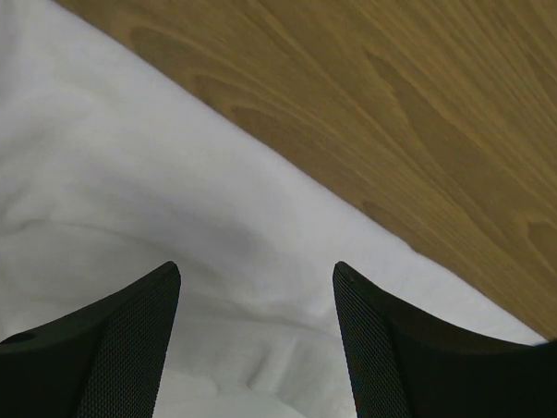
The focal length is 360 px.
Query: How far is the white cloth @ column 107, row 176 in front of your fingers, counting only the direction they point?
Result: 0.035 metres.
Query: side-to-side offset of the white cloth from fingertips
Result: Left: 0.064 metres.
